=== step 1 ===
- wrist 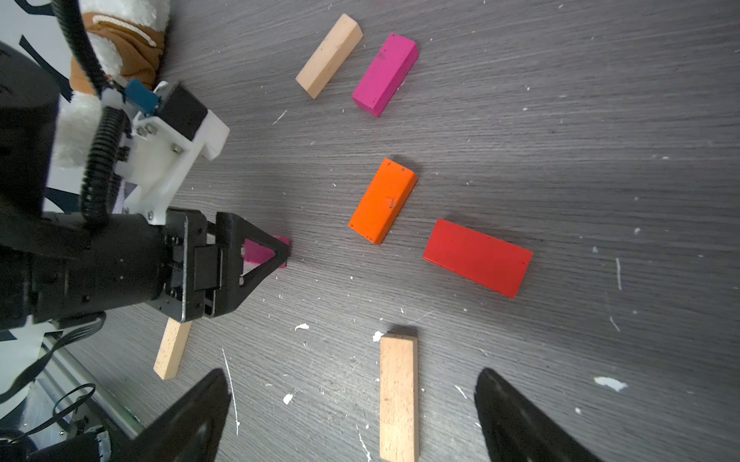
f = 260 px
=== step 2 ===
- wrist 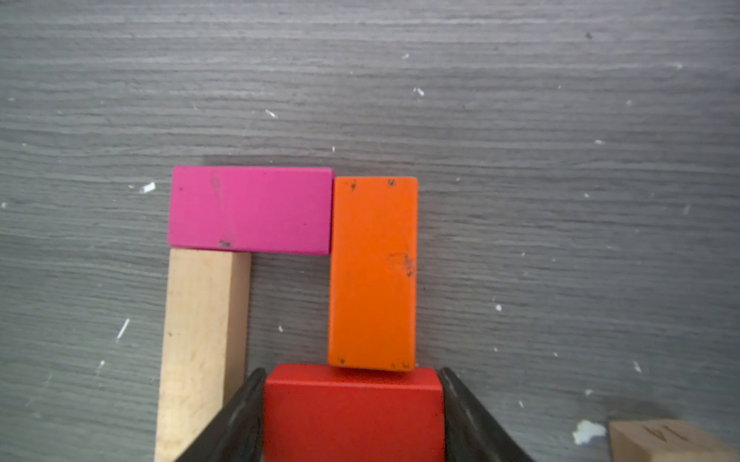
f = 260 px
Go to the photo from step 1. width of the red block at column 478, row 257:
29 millimeters
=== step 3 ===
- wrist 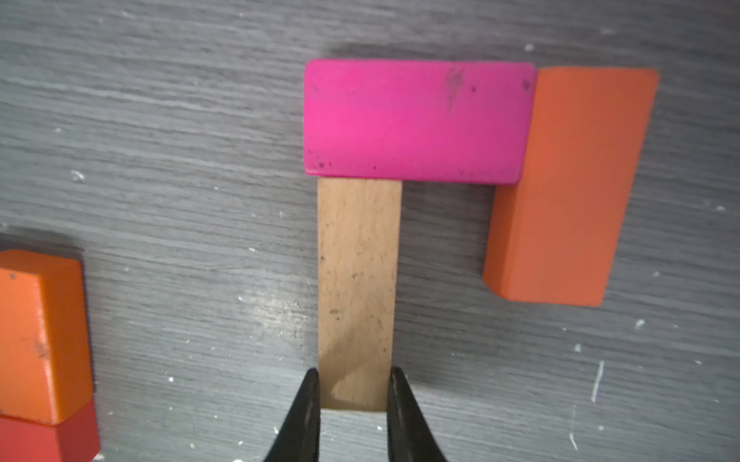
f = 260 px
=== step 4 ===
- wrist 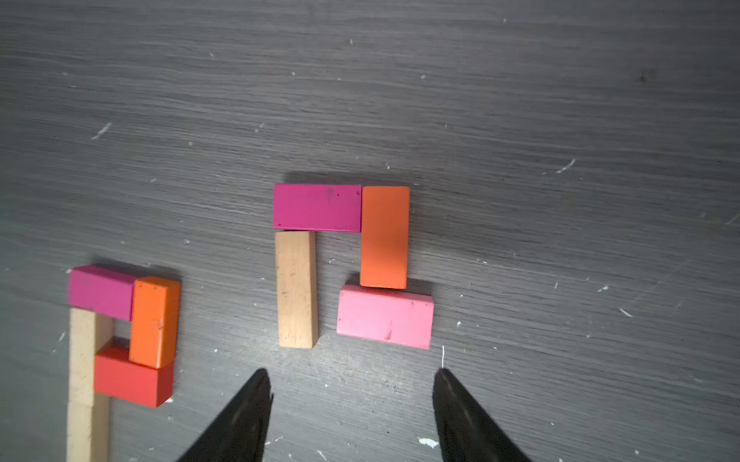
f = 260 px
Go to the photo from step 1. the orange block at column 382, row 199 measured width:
31 millimeters
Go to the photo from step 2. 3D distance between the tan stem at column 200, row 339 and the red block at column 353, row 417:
57 millimeters
